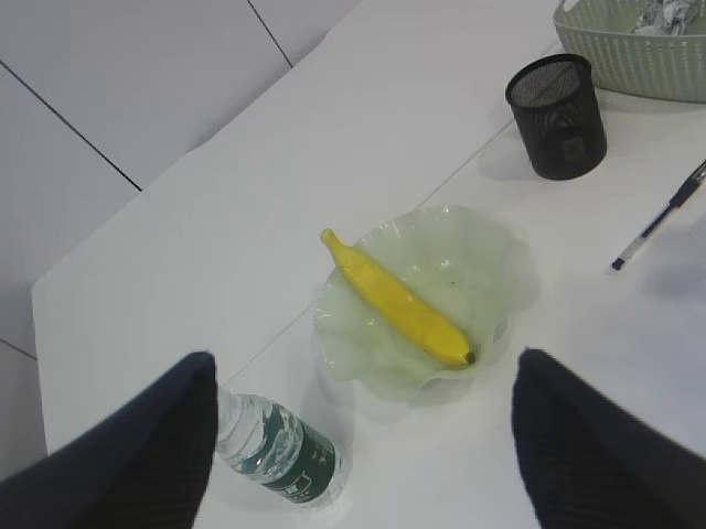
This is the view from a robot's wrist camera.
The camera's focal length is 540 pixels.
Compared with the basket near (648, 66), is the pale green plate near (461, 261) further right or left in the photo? left
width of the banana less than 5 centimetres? yes
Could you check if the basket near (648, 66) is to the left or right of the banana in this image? right
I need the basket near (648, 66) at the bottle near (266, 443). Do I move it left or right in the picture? left
